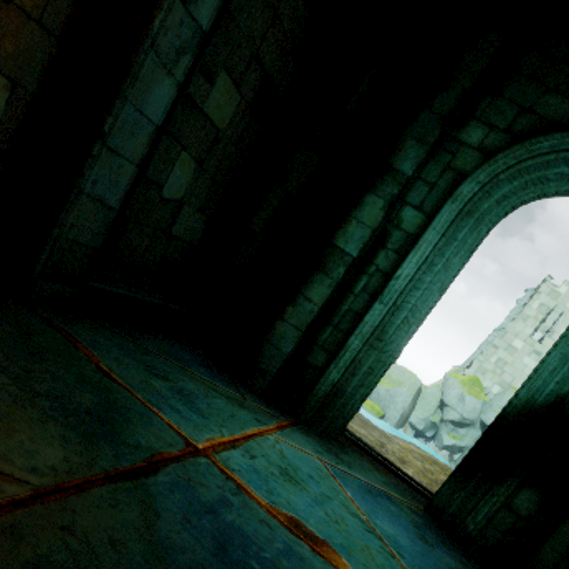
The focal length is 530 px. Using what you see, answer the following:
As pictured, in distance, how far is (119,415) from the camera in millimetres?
3336

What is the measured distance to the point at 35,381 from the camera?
10.1 ft

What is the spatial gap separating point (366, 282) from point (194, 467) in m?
3.60

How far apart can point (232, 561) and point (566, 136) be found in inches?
216

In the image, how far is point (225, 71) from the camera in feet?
20.8

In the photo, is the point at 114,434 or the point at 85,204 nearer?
the point at 114,434

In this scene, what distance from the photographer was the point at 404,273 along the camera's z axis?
20.4ft

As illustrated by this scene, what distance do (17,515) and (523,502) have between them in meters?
5.21

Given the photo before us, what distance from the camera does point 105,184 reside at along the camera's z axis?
469 cm

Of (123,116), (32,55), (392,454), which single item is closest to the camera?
(32,55)

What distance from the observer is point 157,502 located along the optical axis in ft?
8.64

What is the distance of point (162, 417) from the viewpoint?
376 centimetres

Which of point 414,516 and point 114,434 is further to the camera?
point 414,516

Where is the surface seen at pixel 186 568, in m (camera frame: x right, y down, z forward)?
(-0.45, 1.31, 2.25)

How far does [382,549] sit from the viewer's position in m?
4.01

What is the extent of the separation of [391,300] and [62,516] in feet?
15.7

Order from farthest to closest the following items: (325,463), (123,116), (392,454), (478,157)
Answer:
(392,454), (478,157), (325,463), (123,116)

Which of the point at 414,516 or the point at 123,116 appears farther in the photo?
the point at 414,516

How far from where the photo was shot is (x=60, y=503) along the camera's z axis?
2129 mm

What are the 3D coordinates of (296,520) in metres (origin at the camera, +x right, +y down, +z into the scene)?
(0.09, 1.67, 3.53)

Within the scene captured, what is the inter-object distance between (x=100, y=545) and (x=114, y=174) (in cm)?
346

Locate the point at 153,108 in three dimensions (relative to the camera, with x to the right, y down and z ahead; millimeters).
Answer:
(-1158, -1482, 4814)

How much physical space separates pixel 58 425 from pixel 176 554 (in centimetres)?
99
